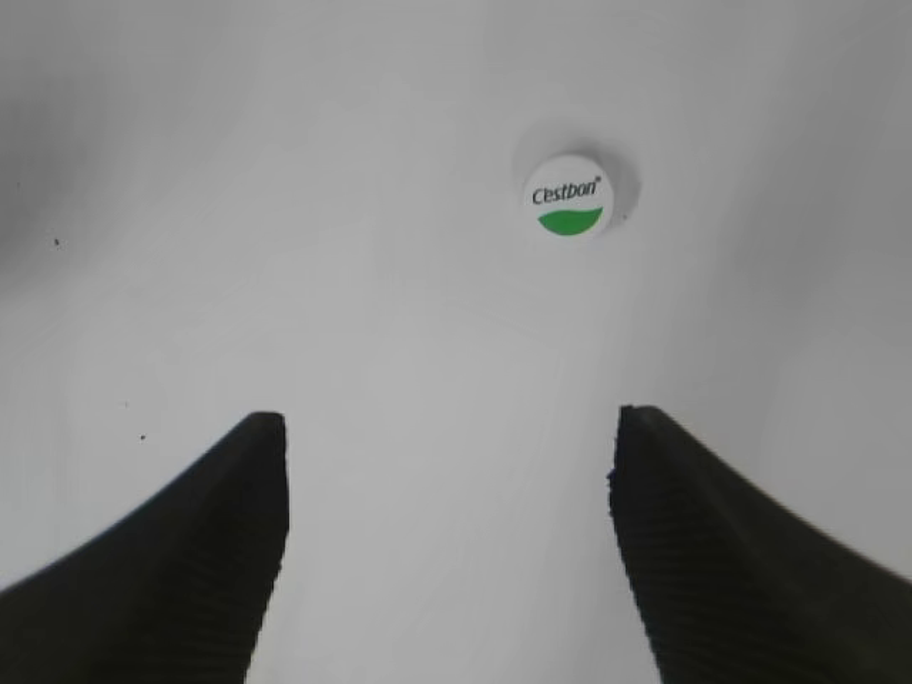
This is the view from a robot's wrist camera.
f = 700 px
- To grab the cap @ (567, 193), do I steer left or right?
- Right
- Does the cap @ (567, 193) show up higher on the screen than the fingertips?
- Yes
